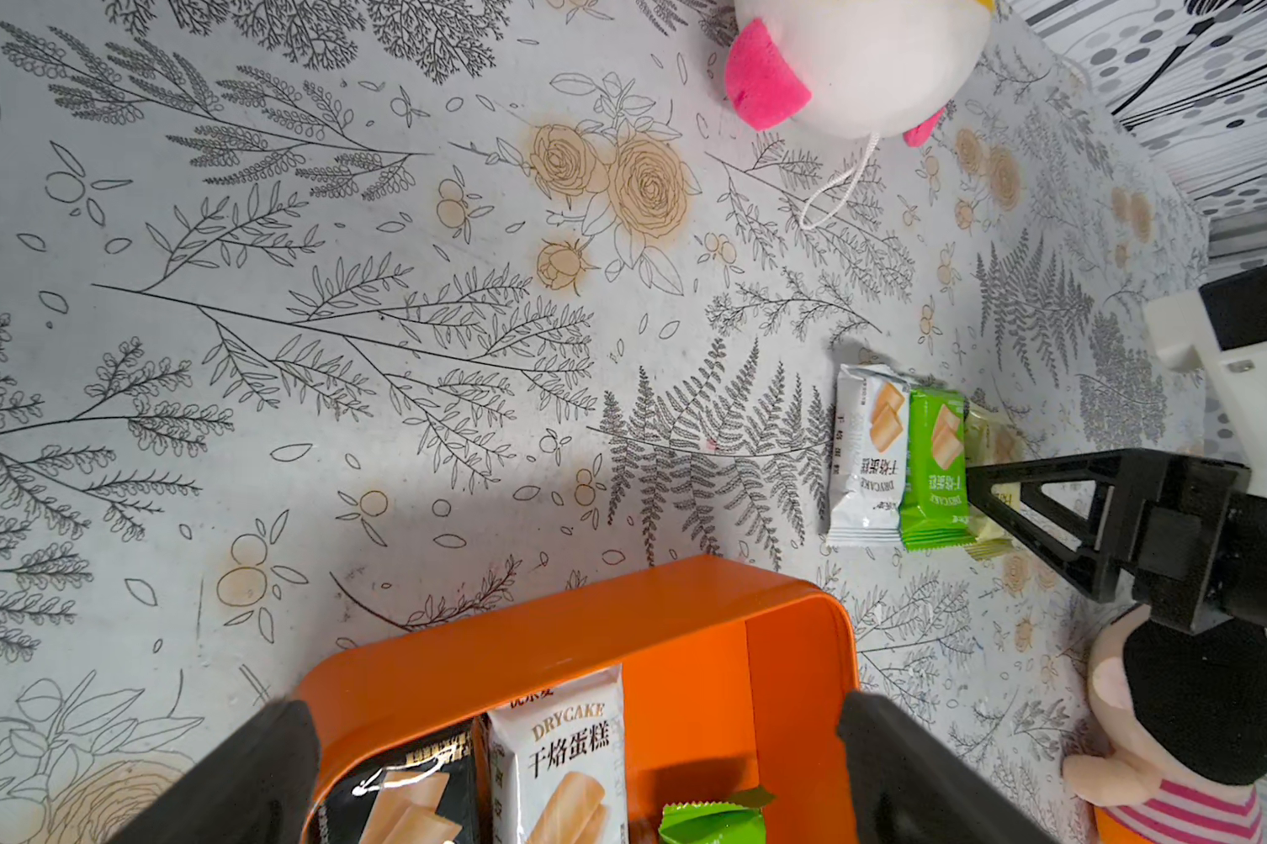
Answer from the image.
[request] If both were identical tools, which would look larger to this wrist camera, the white packet at <872, 394> or the black packet at <407, 772>?
[reply] the black packet
[request] Reading this photo left to right like a line of text, which comes first, the black packet at <407, 772> or the white packet at <872, 394>?
[reply] the black packet
[request] With view-space z negative in front of the camera, would the black packet at <407, 772> or the white packet at <872, 394> have a z of greater magnitude? Answer the white packet at <872, 394> or the black packet at <407, 772>.
[reply] the white packet
[request] Viewing this photo on a small screen that starts at the top and scrolls down, which of the white packet at <872, 394> or the black packet at <407, 772> comes into view first?
[reply] the white packet
[request] Scanning the image from left to right, is the black packet at <407, 772> passed before the white packet at <872, 394>?
[reply] yes
